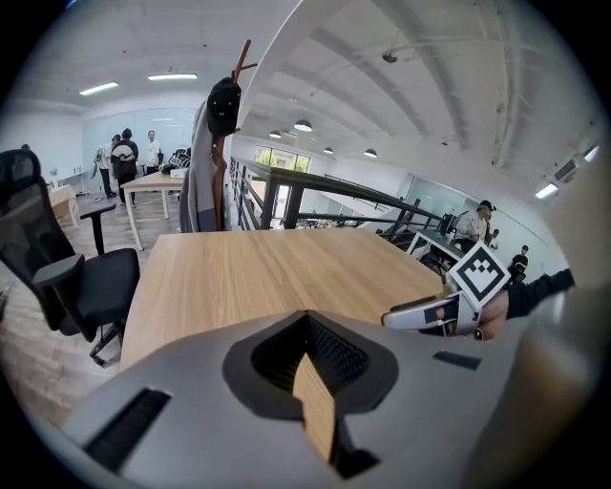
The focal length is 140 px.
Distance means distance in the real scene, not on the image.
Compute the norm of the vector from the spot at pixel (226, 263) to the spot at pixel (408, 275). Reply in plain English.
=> It comes to 28.0 inches.
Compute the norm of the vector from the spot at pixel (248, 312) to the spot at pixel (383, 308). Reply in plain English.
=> It comes to 14.3 inches.
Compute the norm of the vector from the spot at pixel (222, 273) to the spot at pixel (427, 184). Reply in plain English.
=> It comes to 284.1 inches.
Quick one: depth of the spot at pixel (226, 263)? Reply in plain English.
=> Roughly 15.4 inches from the viewpoint.
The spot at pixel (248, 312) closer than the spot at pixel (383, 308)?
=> yes
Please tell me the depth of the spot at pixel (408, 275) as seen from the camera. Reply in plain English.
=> Close to 21.5 inches.
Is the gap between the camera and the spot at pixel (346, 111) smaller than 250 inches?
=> yes
